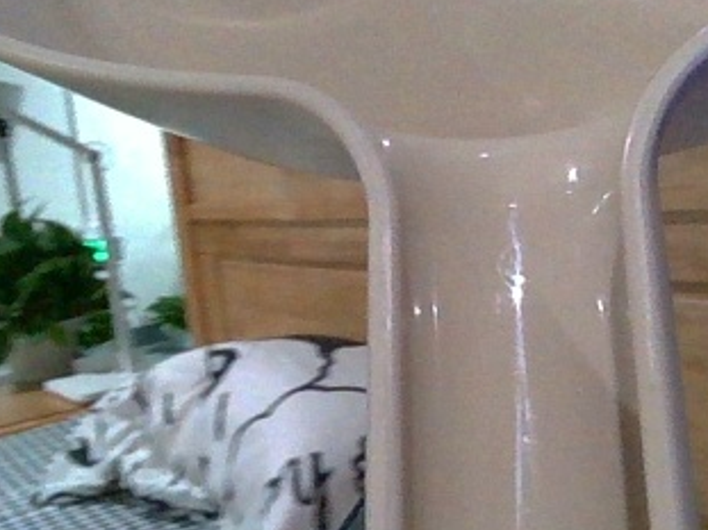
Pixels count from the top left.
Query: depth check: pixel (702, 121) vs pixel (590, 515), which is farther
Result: pixel (702, 121)
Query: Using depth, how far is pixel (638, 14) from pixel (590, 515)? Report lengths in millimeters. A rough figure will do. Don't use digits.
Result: one hundred nine millimetres
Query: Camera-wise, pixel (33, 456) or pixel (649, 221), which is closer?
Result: pixel (649, 221)
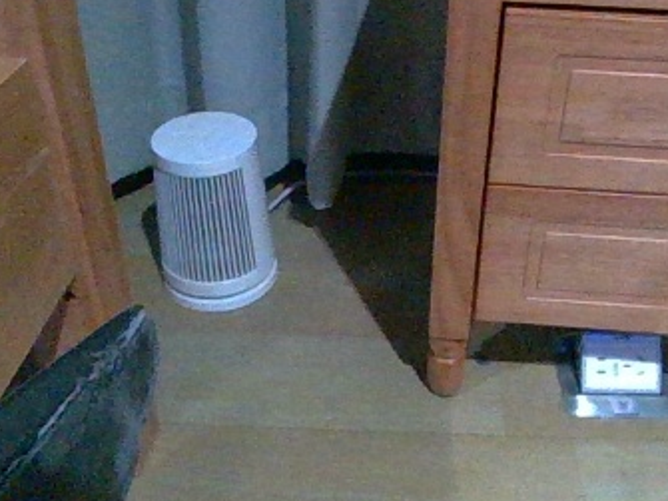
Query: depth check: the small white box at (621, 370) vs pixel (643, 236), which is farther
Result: the small white box at (621, 370)
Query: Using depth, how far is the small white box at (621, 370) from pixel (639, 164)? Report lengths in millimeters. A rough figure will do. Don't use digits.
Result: two hundred fifty millimetres
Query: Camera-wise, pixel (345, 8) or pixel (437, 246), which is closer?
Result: pixel (437, 246)
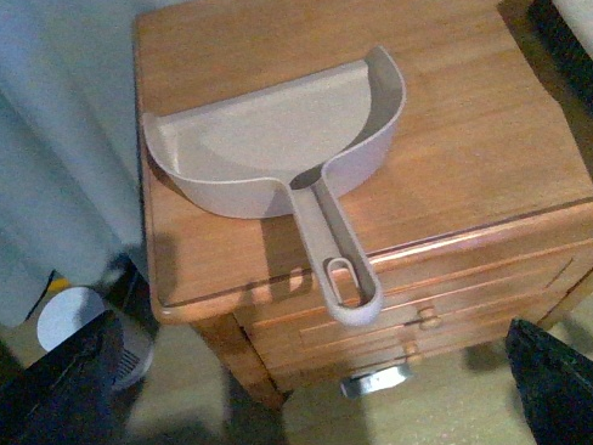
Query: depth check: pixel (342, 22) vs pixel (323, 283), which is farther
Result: pixel (342, 22)
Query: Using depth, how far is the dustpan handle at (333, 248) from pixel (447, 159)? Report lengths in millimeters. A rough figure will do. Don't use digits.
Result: one hundred sixty millimetres
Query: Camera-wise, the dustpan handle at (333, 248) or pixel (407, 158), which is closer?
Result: the dustpan handle at (333, 248)
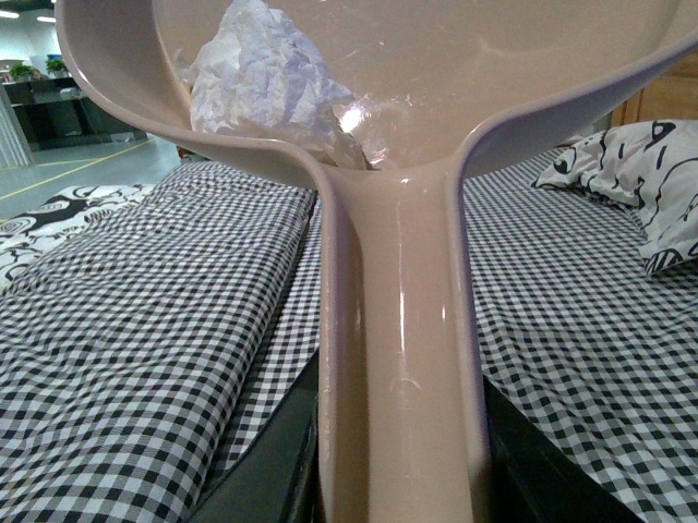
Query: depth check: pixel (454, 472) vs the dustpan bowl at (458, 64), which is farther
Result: the dustpan bowl at (458, 64)
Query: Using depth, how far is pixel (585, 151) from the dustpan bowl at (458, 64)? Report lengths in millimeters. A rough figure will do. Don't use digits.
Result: one thousand one hundred three millimetres
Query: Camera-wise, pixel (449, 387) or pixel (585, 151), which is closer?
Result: pixel (449, 387)
